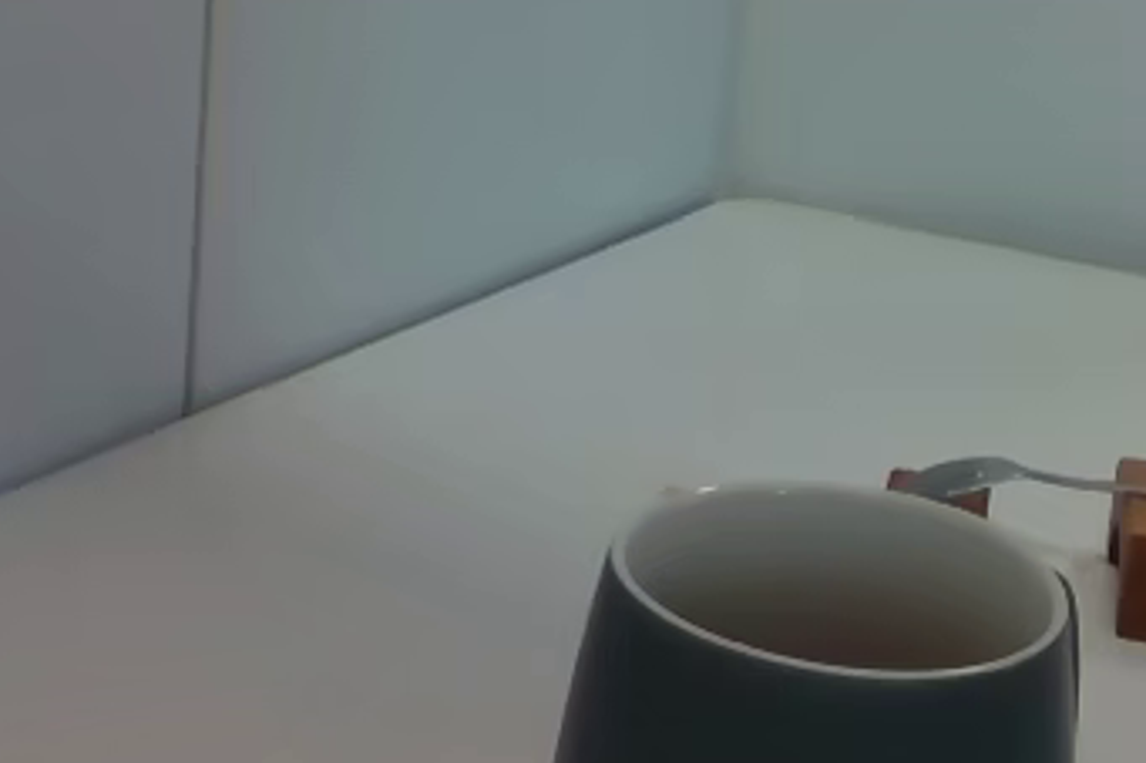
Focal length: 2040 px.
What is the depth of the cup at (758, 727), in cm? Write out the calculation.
Actual span ≈ 8.7 cm
Edges: (562, 727), (1073, 727)
Span in the image = 1073 − 562 = 511 px
Depth = focal length × actual span / span in the image = 2040 × 8.7 / 511 = 34.7 cm
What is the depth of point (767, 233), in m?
0.932
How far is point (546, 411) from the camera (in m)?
0.674
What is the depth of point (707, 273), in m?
0.854
